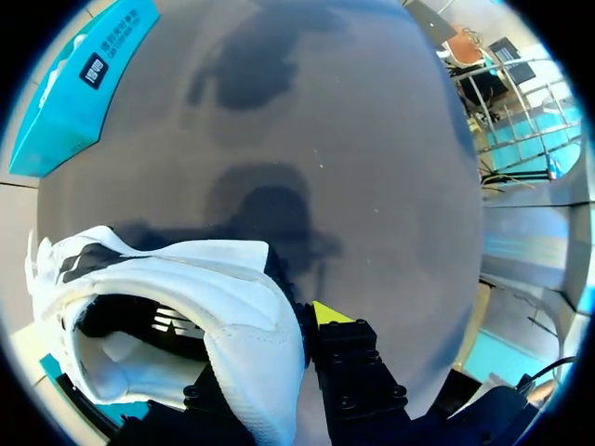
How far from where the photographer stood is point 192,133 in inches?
7.16

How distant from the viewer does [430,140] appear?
21.6cm

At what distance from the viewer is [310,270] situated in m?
0.20

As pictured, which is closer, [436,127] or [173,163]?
[173,163]

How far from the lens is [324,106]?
0.20 m

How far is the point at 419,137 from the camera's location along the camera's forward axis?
213 mm

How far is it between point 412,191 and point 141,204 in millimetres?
329

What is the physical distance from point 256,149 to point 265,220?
7.6cm

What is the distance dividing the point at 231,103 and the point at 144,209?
0.16 meters

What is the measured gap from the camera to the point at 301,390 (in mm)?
207

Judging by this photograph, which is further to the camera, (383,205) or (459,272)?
(459,272)

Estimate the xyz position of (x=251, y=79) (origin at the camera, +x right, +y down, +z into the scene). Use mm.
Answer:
(-54, -181, 186)

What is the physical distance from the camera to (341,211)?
0.667 ft

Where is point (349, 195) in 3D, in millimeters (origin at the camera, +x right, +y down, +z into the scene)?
(57, -34, 204)

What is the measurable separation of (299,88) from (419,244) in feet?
0.80

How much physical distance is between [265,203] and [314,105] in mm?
128

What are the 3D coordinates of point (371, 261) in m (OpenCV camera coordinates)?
(0.085, 0.039, 0.210)

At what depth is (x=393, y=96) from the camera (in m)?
0.21

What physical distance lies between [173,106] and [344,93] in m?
0.22

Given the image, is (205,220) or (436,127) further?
(436,127)

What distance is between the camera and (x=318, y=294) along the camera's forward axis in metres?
0.20
